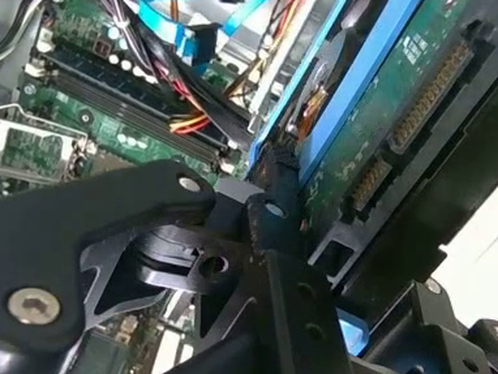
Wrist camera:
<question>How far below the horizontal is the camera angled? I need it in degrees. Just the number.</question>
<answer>63</answer>
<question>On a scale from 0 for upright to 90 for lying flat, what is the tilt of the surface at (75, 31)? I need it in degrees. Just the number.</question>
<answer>88</answer>
